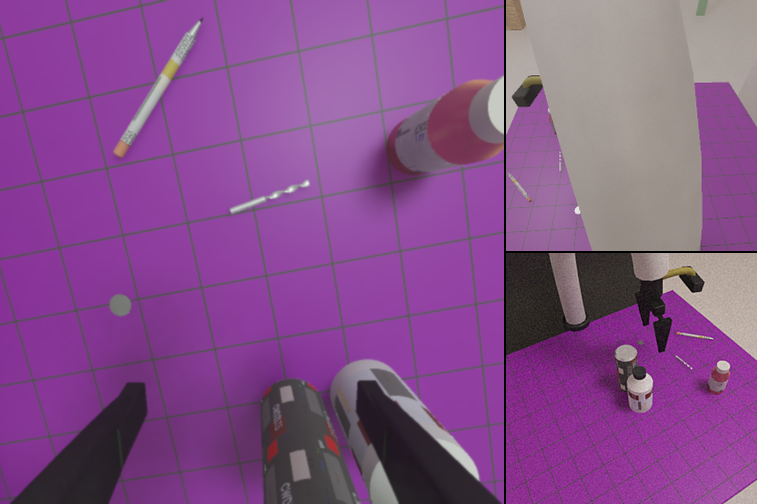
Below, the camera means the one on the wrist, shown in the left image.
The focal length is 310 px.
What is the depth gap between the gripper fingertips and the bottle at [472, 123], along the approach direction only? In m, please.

Roughly 0.044 m ahead of the tips.

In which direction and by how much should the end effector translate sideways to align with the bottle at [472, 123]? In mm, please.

That's 111 mm right.

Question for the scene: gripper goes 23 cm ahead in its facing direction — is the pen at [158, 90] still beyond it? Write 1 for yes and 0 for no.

0

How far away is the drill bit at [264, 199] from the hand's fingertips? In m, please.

0.147 m in a straight line.

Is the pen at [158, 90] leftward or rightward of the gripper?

Looks like left.

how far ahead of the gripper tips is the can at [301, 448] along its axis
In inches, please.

About 1.4 in along the axis.

